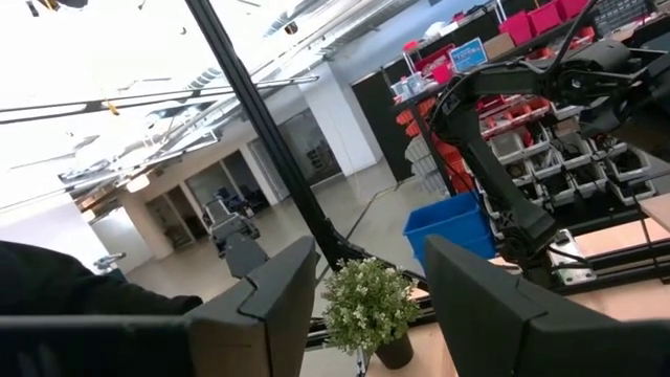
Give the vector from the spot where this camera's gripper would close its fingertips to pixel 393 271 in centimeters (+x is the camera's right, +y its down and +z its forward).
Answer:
(9.5, 13.2, 52.0)

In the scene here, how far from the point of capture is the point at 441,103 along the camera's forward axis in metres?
0.588

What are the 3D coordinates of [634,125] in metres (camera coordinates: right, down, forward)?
(0.330, -0.073, 0.370)

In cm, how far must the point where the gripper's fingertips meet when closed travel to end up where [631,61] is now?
44.9

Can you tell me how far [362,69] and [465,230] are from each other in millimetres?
3638

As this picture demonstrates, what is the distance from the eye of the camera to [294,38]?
4.811m

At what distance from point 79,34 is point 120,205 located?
2863 mm

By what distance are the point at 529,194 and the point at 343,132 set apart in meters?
3.652

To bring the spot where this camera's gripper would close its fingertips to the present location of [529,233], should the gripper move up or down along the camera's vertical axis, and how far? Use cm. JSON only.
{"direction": "down", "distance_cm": 5.6}

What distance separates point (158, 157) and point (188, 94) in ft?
4.600

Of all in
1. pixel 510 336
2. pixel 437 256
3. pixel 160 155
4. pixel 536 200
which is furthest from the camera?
pixel 160 155

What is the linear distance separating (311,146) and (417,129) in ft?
9.904

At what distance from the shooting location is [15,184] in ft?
14.255

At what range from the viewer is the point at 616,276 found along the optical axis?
57.1 cm

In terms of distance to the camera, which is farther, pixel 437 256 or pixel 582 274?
pixel 582 274

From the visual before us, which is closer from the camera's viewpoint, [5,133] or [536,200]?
[536,200]

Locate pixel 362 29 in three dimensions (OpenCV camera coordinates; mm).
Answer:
(387, -2384, 4986)

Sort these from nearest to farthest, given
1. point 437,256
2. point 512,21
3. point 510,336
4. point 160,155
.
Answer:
point 510,336, point 437,256, point 512,21, point 160,155

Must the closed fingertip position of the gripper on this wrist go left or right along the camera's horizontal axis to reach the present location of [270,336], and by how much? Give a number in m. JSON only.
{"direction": "left", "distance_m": 0.022}

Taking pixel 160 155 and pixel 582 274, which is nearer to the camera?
pixel 582 274

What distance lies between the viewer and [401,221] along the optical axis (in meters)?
3.875

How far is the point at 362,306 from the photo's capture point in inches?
22.36

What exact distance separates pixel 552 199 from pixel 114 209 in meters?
5.548

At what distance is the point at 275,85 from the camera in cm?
540.1

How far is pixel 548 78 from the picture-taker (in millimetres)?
423

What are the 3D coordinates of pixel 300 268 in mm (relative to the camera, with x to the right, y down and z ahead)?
(-9, 19, 81)

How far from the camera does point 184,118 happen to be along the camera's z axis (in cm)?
513.2
